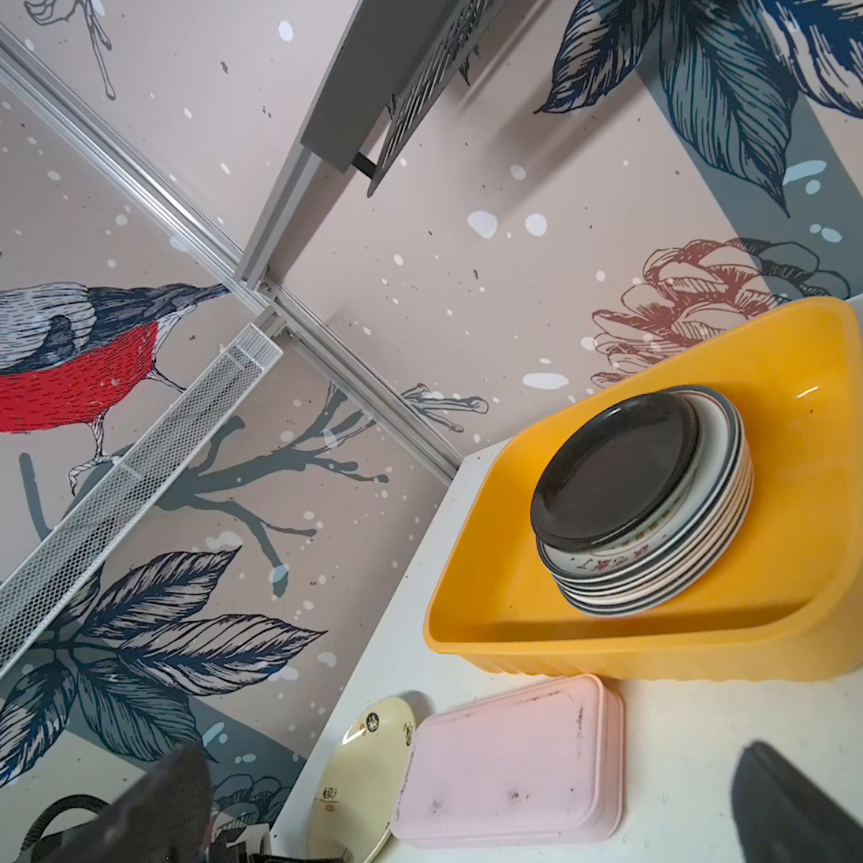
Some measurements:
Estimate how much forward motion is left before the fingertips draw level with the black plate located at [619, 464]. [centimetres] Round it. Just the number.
32
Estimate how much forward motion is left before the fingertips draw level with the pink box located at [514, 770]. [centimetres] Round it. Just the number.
17
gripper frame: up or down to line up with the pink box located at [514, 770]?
down
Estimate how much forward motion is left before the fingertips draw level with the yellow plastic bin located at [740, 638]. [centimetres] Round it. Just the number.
12
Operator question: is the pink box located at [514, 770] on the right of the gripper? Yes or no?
Yes
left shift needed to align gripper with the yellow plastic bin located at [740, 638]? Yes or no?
No
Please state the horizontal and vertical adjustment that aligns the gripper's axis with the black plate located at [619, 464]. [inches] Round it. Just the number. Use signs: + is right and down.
+5, +4
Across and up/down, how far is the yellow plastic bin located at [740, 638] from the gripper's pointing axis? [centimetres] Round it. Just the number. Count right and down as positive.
+13, +9
